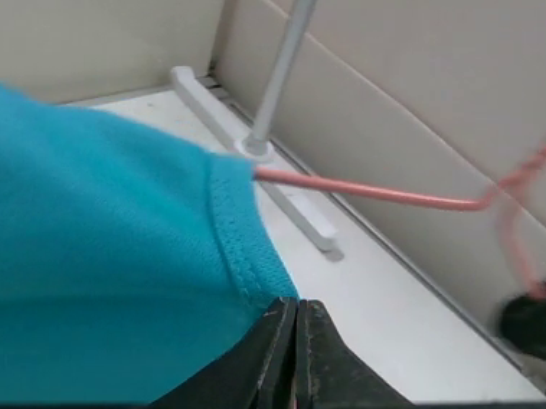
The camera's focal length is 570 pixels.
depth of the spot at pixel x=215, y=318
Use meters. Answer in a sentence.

Judging by eye, the spot at pixel x=215, y=318 is 0.155 meters from the camera.

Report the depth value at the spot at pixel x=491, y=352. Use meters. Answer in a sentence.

The camera is separated from the spot at pixel x=491, y=352 by 0.681 meters.

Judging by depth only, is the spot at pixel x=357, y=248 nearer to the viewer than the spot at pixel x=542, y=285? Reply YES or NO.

NO.

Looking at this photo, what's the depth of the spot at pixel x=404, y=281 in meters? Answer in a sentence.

The distance between the camera and the spot at pixel x=404, y=281 comes out to 0.720 meters.

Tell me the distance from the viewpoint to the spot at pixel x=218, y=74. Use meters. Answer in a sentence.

Measured from the camera, the spot at pixel x=218, y=74 is 0.938 meters away.

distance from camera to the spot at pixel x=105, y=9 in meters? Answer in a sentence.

The spot at pixel x=105, y=9 is at a depth of 0.726 meters.

